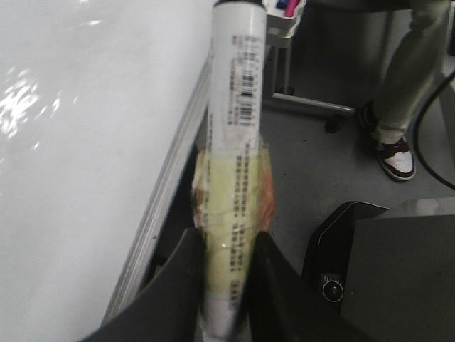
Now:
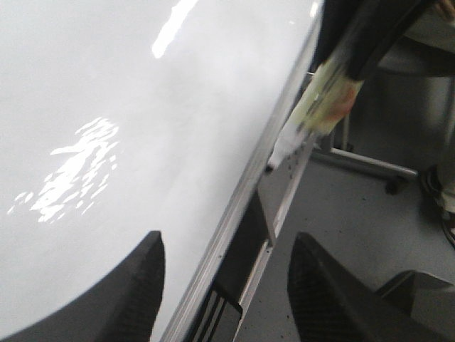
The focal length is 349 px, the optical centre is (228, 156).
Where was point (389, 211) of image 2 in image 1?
[329, 149]
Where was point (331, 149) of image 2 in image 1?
[273, 94]
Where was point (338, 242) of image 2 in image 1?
[284, 184]
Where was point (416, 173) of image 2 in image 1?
[353, 110]
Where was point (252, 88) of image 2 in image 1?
[179, 27]
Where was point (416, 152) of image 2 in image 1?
[353, 89]
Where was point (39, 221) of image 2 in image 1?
out of view
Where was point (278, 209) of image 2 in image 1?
hidden
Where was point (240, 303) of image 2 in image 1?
hidden
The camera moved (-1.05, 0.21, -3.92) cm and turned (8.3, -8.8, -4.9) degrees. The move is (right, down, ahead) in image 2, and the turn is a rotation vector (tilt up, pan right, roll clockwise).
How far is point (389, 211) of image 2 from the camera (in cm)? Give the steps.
Same point in image 1: (329, 149)
Lens distortion: small
Without the rotation = (329, 149) rotated by (-8.3, 8.8, 4.9) degrees = (390, 213)
Disparity in y = 213 − 211 = 2 px, too small to triangulate
Depth by eye ≈ 117.1 cm
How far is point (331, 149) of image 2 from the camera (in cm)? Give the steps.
Same point in image 1: (273, 94)
Lens distortion: small
Without the rotation = (273, 94) rotated by (-8.3, 8.8, 4.9) degrees = (331, 150)
Disparity in y = 150 − 149 = 1 px, too small to triangulate
Depth by eye ≈ 124.4 cm
